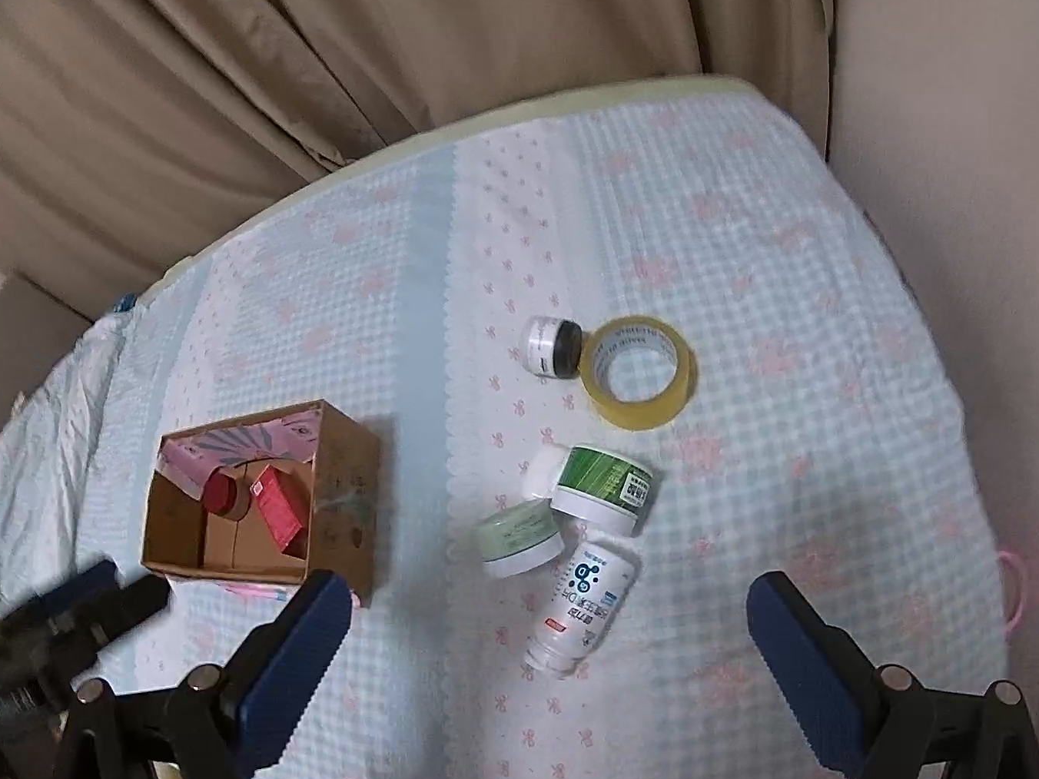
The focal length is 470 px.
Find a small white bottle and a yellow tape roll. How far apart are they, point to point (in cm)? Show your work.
Small white bottle: pixel (597, 576), depth ~ 34.5 cm
Yellow tape roll: pixel (614, 337), depth ~ 42.7 cm
Difference across the image ~ 19.9 cm
Depth difference = 42.7 - 34.5 = 8.2 cm
Distance = sqrt(difference across the image**2 + depth difference**2) = sqrt(19.9**2 + 8.2**2) = 21.5 cm
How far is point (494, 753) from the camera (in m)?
0.345
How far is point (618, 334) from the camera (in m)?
0.425
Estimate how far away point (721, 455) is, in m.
0.390
